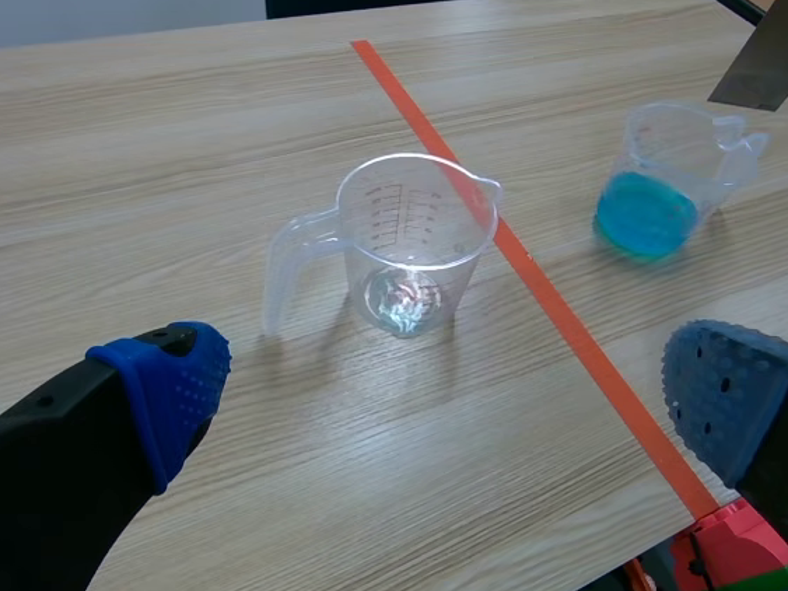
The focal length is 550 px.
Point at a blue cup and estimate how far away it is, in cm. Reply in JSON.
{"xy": [665, 186], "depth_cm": 38.5}
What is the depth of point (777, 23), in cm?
28.8
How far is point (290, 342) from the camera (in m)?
0.36
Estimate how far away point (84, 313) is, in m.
0.35
